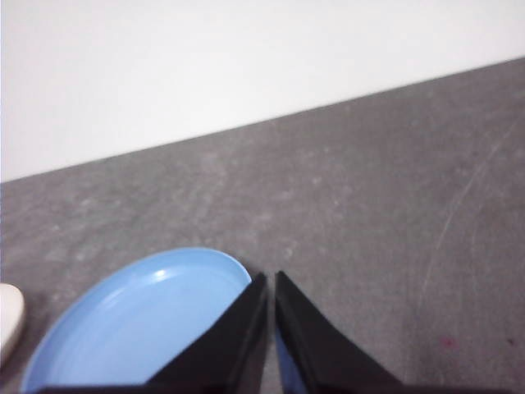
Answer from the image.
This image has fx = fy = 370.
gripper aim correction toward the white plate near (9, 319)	Left: 28 cm and down: 19 cm
